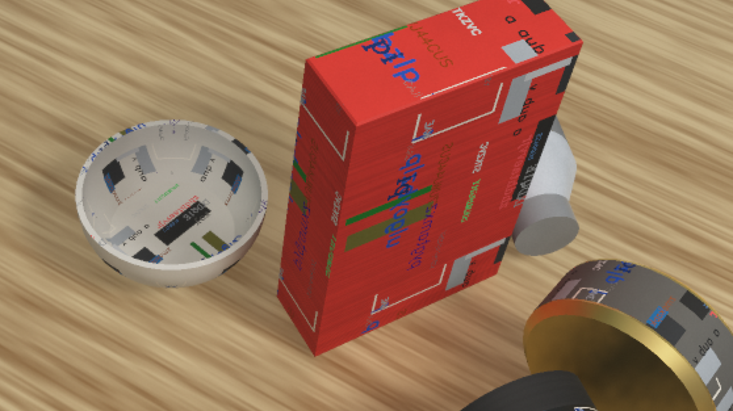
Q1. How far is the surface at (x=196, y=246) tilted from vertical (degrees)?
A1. 90

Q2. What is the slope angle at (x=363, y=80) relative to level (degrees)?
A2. 0

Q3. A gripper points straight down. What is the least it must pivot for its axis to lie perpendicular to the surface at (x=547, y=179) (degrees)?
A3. 30

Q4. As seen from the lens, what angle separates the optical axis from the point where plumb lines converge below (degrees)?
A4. 39

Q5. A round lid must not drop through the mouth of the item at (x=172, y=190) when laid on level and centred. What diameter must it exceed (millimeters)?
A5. 78

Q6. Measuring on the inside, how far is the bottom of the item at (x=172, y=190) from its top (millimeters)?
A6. 29

